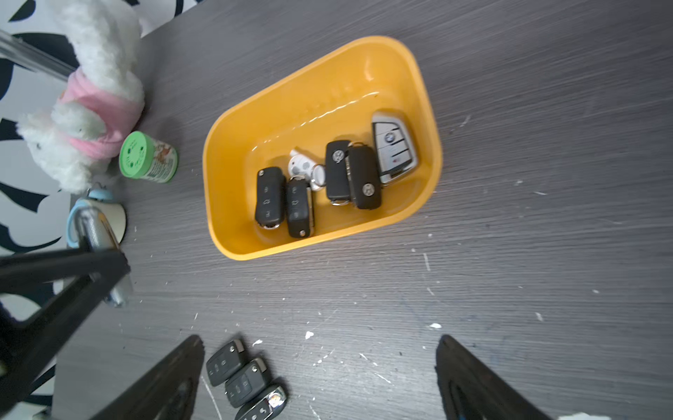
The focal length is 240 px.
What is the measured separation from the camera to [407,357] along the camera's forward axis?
0.767 feet

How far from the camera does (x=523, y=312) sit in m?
0.201

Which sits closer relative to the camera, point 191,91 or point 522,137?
point 522,137

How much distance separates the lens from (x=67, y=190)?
40.9 cm

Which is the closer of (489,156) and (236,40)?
(489,156)

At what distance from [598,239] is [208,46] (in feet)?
1.843

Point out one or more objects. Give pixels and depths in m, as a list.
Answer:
- green jar (147,156): 0.355 m

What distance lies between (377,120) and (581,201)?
18.6cm

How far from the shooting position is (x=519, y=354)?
19.9 centimetres

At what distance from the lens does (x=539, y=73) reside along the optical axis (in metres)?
0.214

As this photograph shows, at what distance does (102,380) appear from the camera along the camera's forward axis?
438 millimetres

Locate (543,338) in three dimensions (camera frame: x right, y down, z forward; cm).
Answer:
(18.0, 9.9, 19.5)

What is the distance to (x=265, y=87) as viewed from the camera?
13.73 inches

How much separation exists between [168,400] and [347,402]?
9.35 inches

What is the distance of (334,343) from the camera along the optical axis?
0.266 metres

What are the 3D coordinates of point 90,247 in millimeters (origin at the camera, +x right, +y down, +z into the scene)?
(-150, 22, 150)

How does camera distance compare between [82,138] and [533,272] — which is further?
[82,138]

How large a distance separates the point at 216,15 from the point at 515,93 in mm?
471
